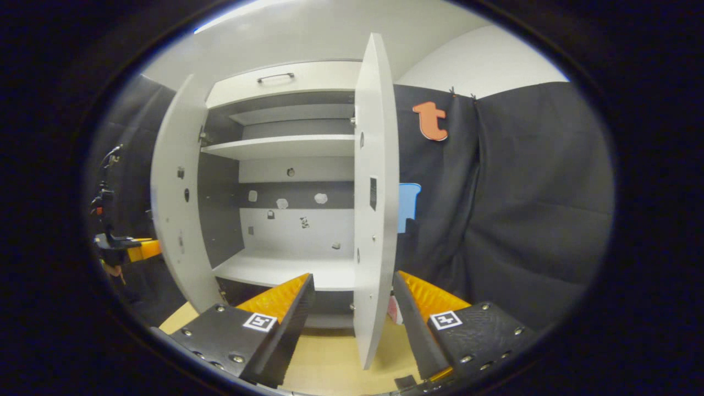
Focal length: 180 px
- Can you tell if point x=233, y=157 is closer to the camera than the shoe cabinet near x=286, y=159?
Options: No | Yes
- Yes
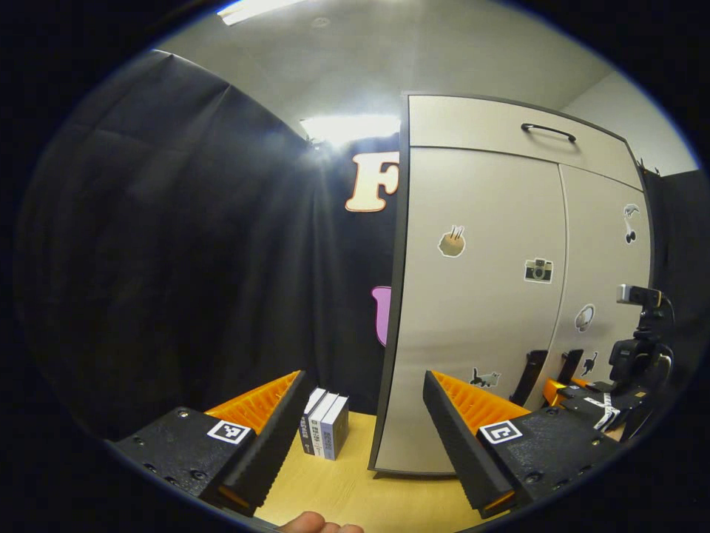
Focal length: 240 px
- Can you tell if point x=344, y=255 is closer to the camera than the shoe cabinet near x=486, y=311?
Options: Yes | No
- No
